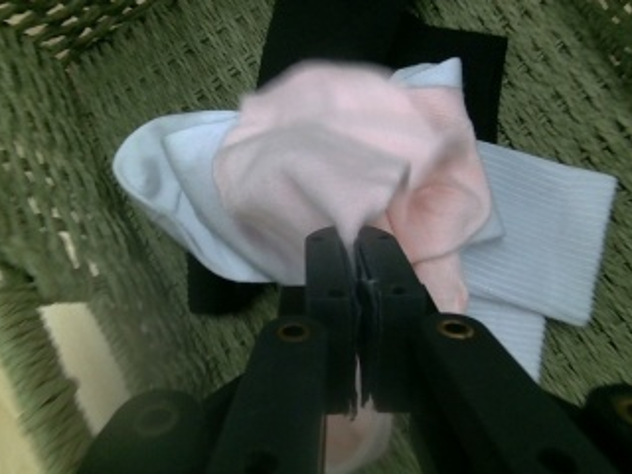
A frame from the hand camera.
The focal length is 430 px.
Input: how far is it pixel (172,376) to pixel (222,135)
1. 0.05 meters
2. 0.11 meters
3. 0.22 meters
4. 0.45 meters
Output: 2. 0.11 meters
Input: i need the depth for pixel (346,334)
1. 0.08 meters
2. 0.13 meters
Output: 1. 0.08 meters
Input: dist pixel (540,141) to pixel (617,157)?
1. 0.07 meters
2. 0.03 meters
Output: 2. 0.03 meters
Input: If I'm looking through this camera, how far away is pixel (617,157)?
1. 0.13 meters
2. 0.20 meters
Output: 2. 0.20 meters
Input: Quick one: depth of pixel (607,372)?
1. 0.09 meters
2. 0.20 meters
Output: 2. 0.20 meters
